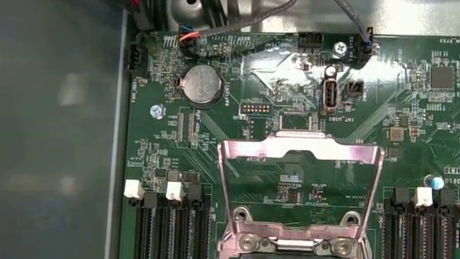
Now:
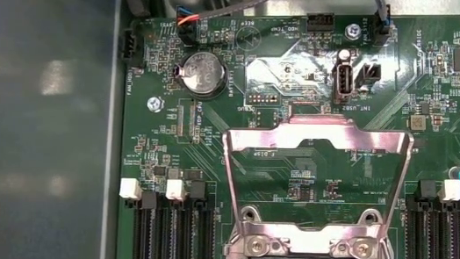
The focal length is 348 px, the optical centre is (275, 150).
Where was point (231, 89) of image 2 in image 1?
[227, 99]
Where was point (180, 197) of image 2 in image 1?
[178, 197]
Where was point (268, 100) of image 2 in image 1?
[261, 110]
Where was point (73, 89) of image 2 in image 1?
[84, 99]
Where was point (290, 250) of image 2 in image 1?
[277, 248]
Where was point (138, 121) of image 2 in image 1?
[141, 127]
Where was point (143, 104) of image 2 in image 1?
[146, 111]
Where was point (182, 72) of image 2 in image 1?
[182, 83]
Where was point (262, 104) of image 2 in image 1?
[256, 114]
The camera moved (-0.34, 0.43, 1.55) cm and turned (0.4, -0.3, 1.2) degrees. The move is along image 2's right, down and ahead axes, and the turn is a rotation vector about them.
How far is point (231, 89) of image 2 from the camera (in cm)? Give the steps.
Same point in image 1: (227, 99)
Lens distortion: small
Without the rotation = (227, 99) rotated by (-0.4, 0.3, -1.2) degrees = (228, 103)
Shift in y = 103 - 89 = 14 px
Pixels from centre = 103 - 150 = -47 px
Depth = (focal length * move down - pixels from centre * move ahead) / shift = (348 * 0.43 - (-47) * 1.55) / 14 = (149.64 - (-72.85)) / 14 = 222.49 / 14 = 15.9 cm
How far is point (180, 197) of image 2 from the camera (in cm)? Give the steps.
Same point in image 1: (178, 197)
Lens distortion: small
Without the rotation = (178, 197) rotated by (-0.4, 0.3, -1.2) degrees = (181, 201)
Shift in y = 201 - 197 = 4 px, too small to triangulate
Depth: about 14.6 cm
